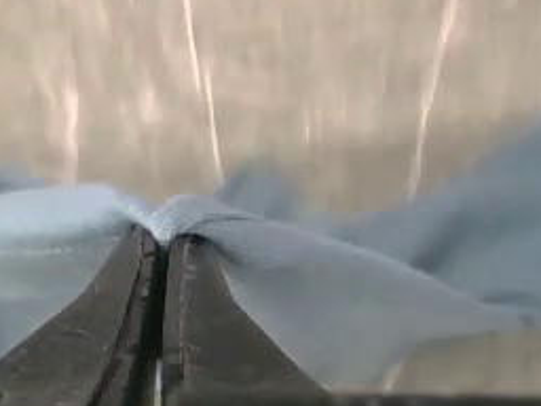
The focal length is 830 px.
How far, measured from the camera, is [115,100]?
23.78 inches

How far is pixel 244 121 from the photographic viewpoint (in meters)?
0.572

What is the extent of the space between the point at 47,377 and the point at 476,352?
1.438 feet

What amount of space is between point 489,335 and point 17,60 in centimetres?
40.2

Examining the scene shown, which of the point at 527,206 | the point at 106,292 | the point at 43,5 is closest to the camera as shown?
the point at 106,292

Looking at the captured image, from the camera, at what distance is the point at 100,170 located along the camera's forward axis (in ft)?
1.936

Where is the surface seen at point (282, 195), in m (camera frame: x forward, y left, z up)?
(0.545, -0.007, 0.005)

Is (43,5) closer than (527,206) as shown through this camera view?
No

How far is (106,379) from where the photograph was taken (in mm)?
80

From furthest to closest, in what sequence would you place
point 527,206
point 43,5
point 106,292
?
point 43,5, point 527,206, point 106,292

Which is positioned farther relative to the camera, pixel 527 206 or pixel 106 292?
pixel 527 206

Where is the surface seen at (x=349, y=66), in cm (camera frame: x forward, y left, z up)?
(56.5, -5.3, 9.3)

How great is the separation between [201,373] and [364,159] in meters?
0.468

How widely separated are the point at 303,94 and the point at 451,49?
101 millimetres

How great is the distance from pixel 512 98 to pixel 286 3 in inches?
6.74

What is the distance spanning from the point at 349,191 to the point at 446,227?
0.066 m

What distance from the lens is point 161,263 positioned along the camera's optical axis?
0.395 feet

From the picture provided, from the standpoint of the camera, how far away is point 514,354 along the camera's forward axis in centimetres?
48.5

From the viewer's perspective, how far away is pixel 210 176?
0.566m

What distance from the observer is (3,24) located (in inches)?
25.78

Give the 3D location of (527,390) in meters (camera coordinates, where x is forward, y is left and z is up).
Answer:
(0.479, -0.140, -0.102)

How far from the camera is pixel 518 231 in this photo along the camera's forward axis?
0.504m
